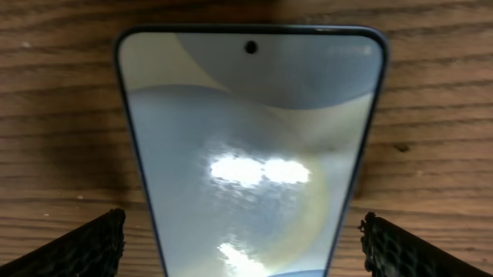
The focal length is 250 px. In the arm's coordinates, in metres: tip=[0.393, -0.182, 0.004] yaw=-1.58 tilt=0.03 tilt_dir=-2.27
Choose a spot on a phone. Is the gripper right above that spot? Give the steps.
Phone: at (250, 97)
Spot straight below the gripper: (244, 208)
Offset right in the picture ≈ 0.002 m
Offset up in the picture ≈ 0.048 m
Picture right, in the arm's axes = (cos(yaw), sin(yaw)) = (cos(-1.58), sin(-1.58)) = (-0.009, -1.000)
Picture up, in the arm's axes = (-sin(yaw), cos(yaw)) = (1.000, -0.009)
Move = offset right × picture right + offset up × picture up = 0.002 × (-0.009, -1.000) + 0.048 × (1.000, -0.009) = (0.048, -0.002) m
Target = tip + move = (0.393, -0.182) + (0.048, -0.002) = (0.441, -0.184) m
Distance to move = √(0.048² + (-0.002)²) = 0.048 m
Lined up (within 0.02 m)? 0.048 ≥ 0.02, so no
